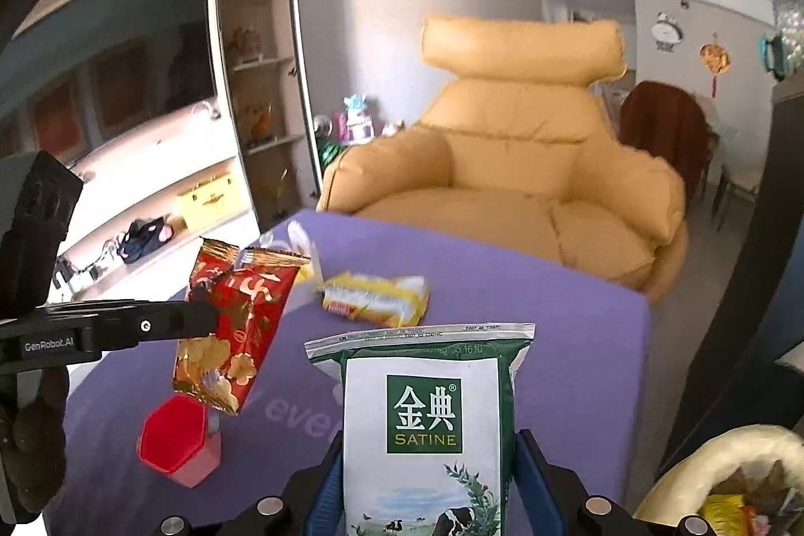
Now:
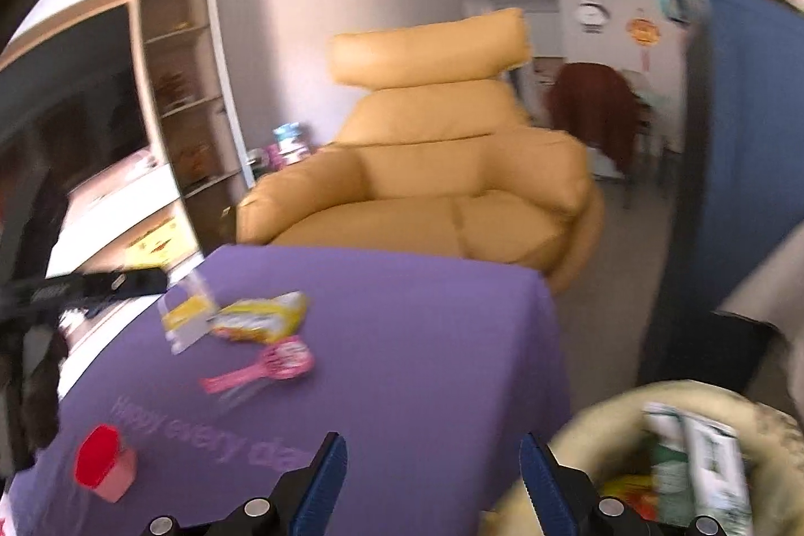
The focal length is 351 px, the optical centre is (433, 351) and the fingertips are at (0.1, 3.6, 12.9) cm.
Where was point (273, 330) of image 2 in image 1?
[400, 315]
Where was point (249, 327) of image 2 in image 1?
[372, 307]
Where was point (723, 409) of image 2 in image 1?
[798, 456]
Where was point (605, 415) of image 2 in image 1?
[723, 449]
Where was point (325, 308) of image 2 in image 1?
[443, 298]
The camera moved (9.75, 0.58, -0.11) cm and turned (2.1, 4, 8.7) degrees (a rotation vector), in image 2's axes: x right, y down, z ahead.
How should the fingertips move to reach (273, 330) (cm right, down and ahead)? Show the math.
Match in image 1: (400, 315)
Lens distortion: too large to triangulate
Depth by eye ~ 30.3 cm
Right of the camera ~ -14.9 cm
Down from the camera ~ -2.0 cm
From the fingertips = (right, down, depth) - fingertips = (-14.9, -2.0, 30.3) - (0.1, 3.6, 12.9) = (-15.0, -5.6, 17.4) cm
Would closing now pinch that exact spot? no
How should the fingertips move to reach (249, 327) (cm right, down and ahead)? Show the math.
Match in image 1: (372, 307)
Lens distortion: too large to triangulate
Depth by eye ~ 30.5 cm
Right of the camera ~ -17.7 cm
Down from the camera ~ -2.3 cm
From the fingertips = (right, down, depth) - fingertips = (-17.7, -2.3, 30.5) - (0.1, 3.6, 12.9) = (-17.8, -5.9, 17.6) cm
Would closing now pinch that exact spot? no
